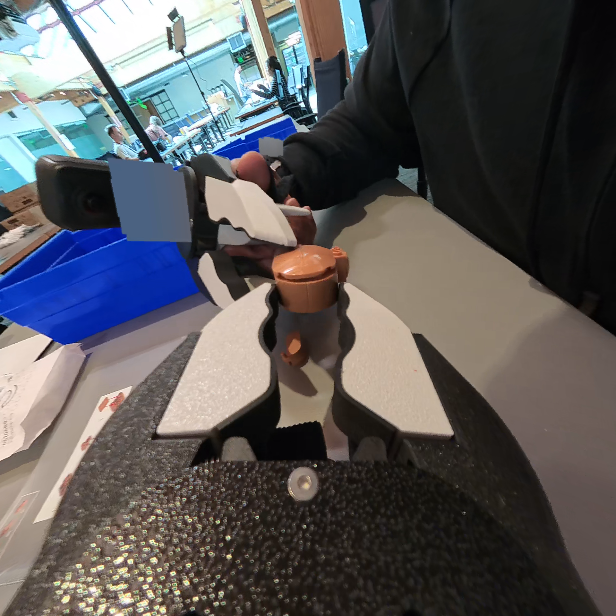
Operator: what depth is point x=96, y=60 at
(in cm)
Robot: 106.8
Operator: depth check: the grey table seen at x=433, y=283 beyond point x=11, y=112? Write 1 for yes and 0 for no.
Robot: 0
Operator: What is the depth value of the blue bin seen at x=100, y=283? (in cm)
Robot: 31.2
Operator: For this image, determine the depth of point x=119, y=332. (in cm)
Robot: 34.8
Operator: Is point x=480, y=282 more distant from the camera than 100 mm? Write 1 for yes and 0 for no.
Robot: 1
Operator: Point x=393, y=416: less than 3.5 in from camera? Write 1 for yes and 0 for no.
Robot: 1
